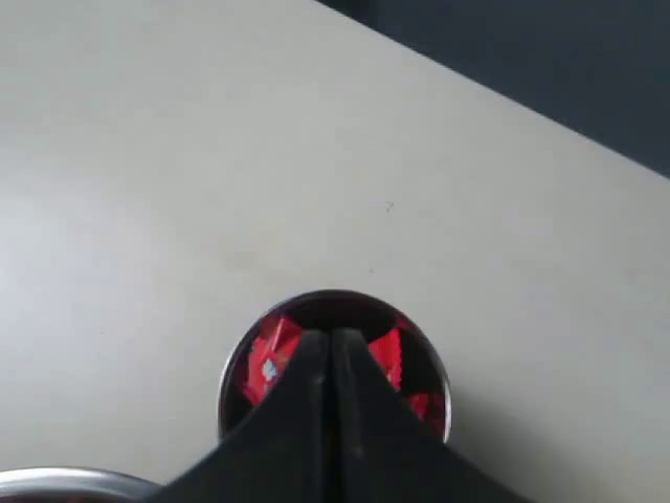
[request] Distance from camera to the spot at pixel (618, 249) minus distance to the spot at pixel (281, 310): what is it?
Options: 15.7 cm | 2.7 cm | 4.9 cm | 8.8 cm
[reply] 8.8 cm
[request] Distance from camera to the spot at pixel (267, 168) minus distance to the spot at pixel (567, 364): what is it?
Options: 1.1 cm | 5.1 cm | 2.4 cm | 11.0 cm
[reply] 5.1 cm
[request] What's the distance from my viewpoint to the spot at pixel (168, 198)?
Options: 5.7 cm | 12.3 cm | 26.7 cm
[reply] 26.7 cm
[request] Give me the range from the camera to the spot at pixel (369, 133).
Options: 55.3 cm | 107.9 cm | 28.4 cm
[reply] 28.4 cm
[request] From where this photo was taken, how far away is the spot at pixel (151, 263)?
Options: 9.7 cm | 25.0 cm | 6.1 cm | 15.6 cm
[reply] 25.0 cm
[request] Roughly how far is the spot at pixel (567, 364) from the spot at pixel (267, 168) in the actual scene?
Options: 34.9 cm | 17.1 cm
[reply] 17.1 cm
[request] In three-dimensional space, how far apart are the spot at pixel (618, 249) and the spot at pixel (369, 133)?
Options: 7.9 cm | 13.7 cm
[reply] 13.7 cm
